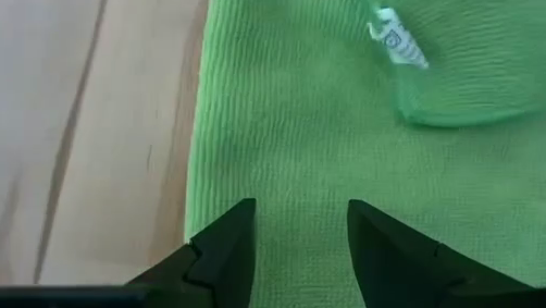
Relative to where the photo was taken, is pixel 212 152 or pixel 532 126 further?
pixel 532 126

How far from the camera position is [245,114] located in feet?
0.391

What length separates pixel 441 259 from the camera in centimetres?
6.8

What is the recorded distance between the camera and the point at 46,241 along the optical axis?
11.3cm

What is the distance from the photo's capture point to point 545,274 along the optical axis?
0.128 m

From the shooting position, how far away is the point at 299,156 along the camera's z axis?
12.2 cm

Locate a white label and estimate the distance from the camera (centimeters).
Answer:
(398, 42), 12.8 centimeters

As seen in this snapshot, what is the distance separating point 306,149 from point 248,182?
2.3cm

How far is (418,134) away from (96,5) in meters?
0.128

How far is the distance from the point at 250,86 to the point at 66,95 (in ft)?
0.213

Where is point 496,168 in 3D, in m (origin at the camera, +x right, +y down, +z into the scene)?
(0.082, 0.005, 0.130)

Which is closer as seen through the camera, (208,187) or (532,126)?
(208,187)

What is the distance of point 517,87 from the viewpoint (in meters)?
0.131

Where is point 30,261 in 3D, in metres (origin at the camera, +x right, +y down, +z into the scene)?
(-0.078, 0.035, 0.112)

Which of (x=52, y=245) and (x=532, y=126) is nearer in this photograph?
(x=52, y=245)

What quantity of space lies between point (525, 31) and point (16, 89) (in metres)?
0.187

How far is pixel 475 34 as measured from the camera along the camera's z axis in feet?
0.429

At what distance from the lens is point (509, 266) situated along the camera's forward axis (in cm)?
12.6
